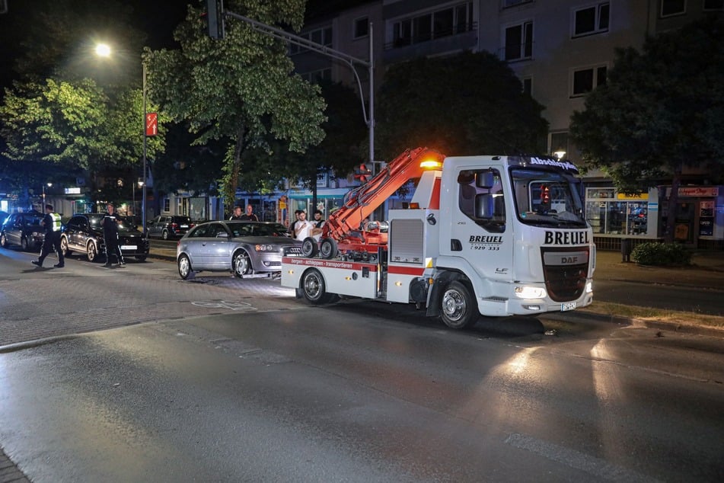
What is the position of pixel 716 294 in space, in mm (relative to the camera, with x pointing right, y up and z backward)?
(8444, -1262, -13562)

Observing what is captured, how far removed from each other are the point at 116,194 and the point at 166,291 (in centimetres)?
3297

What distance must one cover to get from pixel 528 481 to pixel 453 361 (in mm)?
3224

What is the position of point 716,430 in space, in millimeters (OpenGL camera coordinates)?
(3033, -1621, -4871)

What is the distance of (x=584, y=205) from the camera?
30.2 ft

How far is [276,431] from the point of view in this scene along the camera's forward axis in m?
4.81

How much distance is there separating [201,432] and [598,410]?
364cm

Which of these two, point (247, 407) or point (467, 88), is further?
point (467, 88)

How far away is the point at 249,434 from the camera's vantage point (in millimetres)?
4754

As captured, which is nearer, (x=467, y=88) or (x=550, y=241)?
(x=550, y=241)

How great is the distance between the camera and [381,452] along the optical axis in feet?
14.4

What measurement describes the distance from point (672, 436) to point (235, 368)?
14.9 feet

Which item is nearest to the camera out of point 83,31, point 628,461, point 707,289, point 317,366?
point 628,461

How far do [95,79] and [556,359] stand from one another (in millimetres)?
26964

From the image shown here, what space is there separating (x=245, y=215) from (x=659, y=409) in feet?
53.3

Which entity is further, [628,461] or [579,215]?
[579,215]

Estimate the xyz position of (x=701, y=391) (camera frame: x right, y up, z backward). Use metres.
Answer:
(3.58, -1.58, -6.00)

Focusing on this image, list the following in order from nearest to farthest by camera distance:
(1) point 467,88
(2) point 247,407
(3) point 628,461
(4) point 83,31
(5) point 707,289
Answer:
(3) point 628,461
(2) point 247,407
(5) point 707,289
(1) point 467,88
(4) point 83,31

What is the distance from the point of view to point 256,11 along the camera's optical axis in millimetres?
18844

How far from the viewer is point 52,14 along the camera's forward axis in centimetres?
2655

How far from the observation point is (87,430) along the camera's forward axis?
4.83 meters

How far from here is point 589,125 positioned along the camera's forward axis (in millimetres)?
19453

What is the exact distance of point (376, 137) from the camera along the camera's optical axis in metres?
25.0
